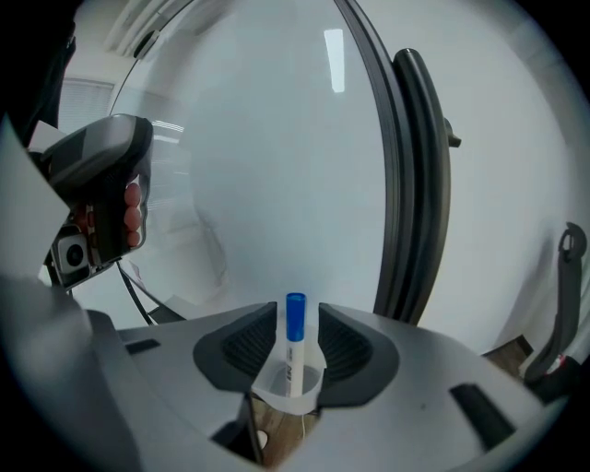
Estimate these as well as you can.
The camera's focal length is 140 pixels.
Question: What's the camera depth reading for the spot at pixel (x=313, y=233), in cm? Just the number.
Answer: 10.1

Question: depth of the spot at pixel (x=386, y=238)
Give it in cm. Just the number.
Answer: 9.0

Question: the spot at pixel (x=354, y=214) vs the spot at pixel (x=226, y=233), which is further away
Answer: spot at pixel (x=226, y=233)

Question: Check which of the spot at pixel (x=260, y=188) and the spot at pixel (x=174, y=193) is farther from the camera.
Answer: spot at pixel (x=174, y=193)

